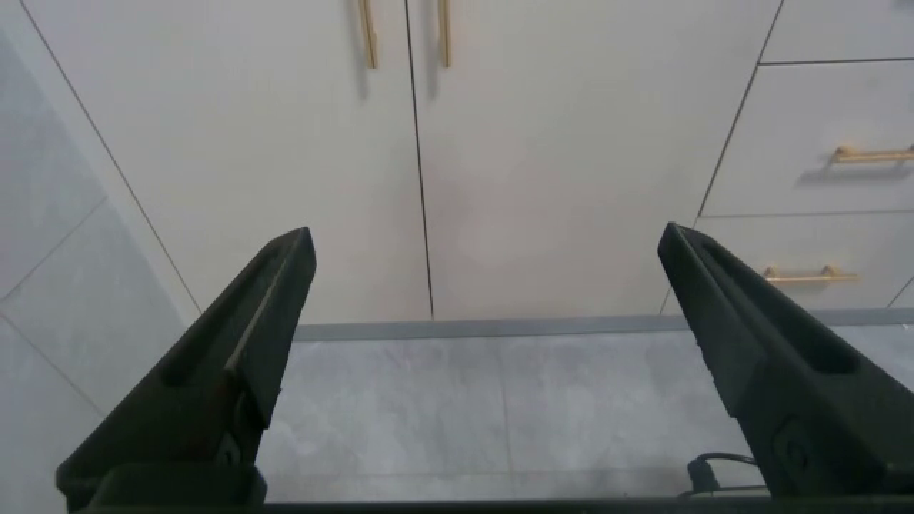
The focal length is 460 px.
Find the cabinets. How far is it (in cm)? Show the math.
Location: (573, 157)
Edges: (114, 161), (831, 161)
Size in pixels = 831 − 114 = 717 px
True size ≈ 99.1 cm
Depth = focal length × true size / size in pixels = 460 × 99.1 / 717 = 63.6 cm
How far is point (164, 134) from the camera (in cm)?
57.3
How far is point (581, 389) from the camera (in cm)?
87.5
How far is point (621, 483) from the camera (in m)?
0.751
